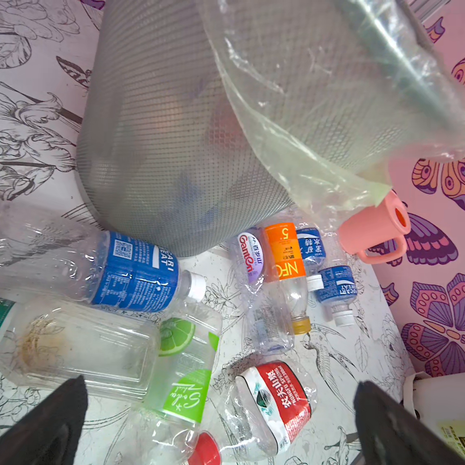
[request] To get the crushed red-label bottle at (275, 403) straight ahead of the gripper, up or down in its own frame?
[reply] Go down.
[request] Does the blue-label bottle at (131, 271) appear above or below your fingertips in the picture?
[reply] The blue-label bottle at (131, 271) appears above the fingertips in the picture.
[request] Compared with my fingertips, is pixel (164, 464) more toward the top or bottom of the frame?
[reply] Pixel (164, 464) is nearer the bottom of the frame than the fingertips.
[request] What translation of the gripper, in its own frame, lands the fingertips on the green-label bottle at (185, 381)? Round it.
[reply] You'd move 1in left, 5in down and 4in forward.
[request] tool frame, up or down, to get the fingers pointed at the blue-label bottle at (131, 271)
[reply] Shift down.
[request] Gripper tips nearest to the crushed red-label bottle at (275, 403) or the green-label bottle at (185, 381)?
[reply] Closest is the green-label bottle.
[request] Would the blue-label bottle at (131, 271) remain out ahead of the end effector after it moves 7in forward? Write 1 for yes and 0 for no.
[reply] 0
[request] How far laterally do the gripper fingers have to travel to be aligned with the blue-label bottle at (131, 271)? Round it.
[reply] It comes to 3in left.
